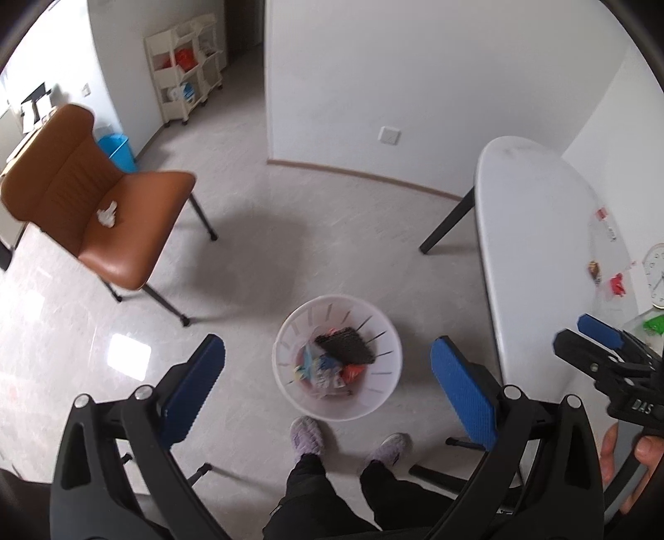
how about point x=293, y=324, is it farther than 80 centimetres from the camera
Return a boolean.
false

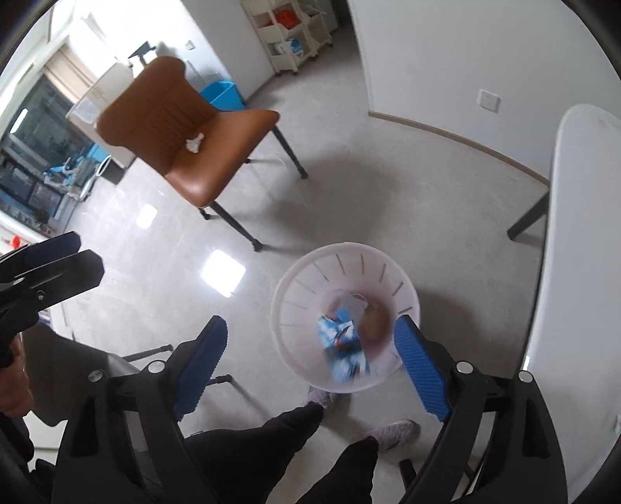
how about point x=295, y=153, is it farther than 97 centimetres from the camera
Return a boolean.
true

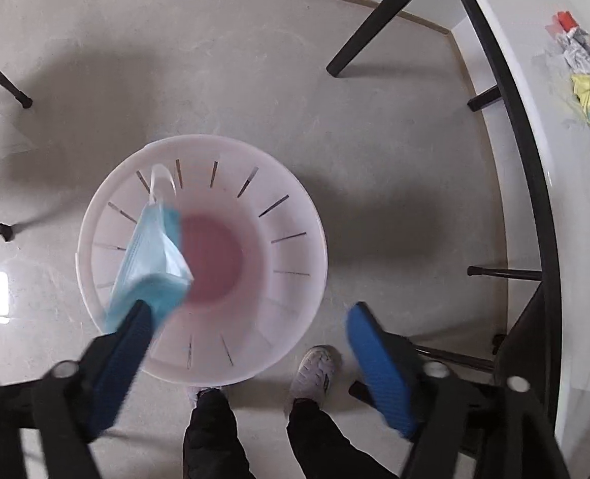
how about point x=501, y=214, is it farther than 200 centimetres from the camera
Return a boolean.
false

